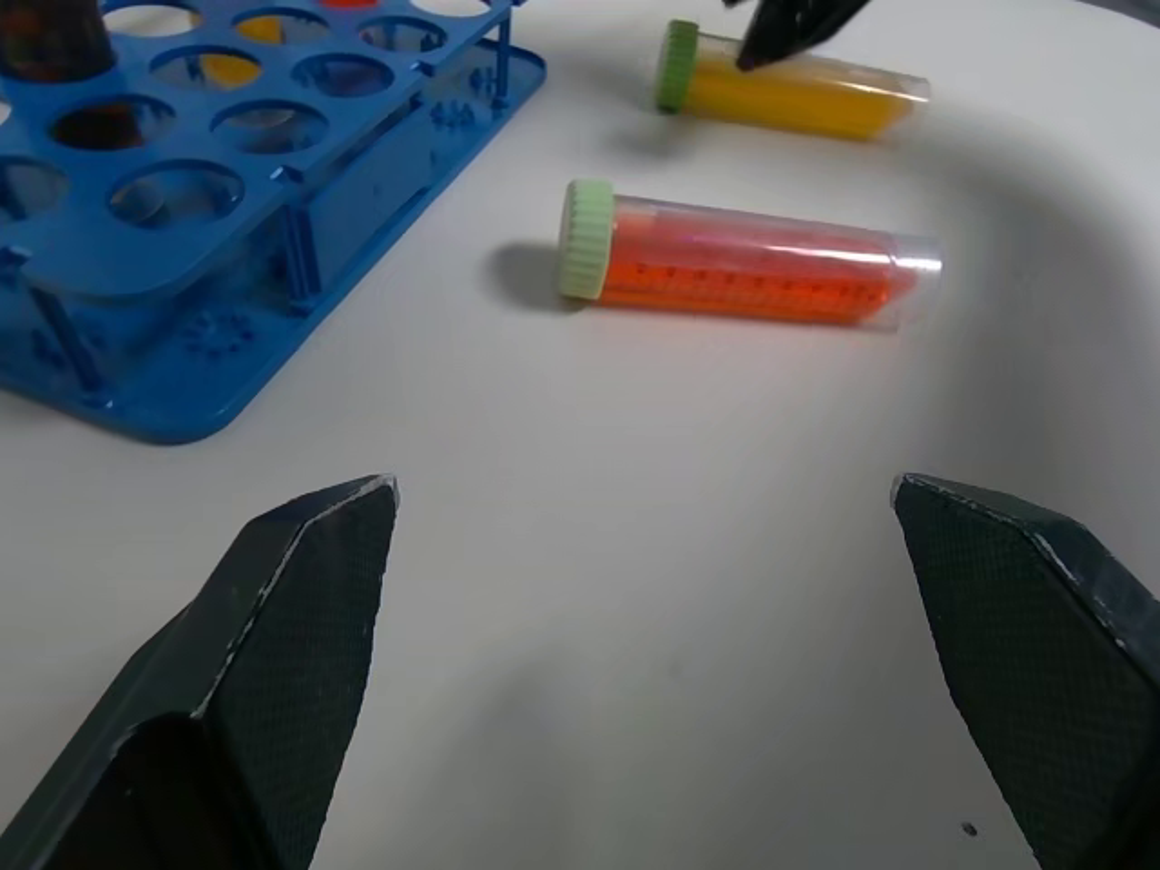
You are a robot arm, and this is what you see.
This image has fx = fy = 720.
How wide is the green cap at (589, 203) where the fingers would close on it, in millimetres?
15 millimetres
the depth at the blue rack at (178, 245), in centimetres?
15.1 centimetres
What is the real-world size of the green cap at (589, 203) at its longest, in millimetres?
34 millimetres
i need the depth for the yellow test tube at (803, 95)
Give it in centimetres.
30.7 centimetres
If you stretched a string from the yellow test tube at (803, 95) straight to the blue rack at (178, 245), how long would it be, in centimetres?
26.2 centimetres
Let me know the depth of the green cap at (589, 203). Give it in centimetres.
20.5 centimetres
